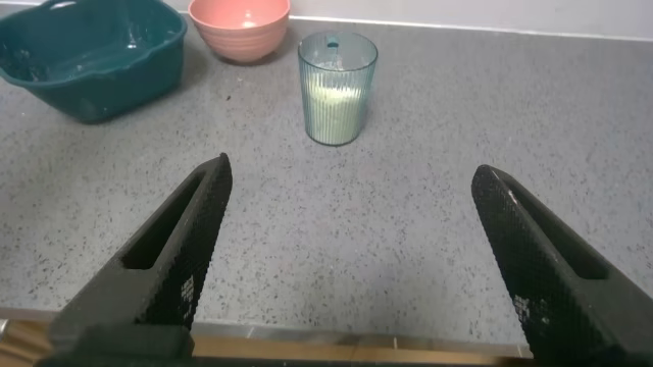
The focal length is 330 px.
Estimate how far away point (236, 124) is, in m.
0.426
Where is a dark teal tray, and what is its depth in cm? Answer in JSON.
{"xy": [91, 56], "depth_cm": 49.1}
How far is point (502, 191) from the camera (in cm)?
9.8
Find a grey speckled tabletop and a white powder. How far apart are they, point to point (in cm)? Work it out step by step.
Grey speckled tabletop: at (429, 204), depth ≈ 35.5 cm
White powder: at (334, 105), depth ≈ 35.6 cm
Difference in the image plane ≈ 14.7 cm
Depth difference = 35.6 - 35.5 = 0.1 cm
Distance = √(difference in the image plane² + depth difference²) = √(14.7² + 0.1²) = 14.7 cm
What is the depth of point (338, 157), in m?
0.394
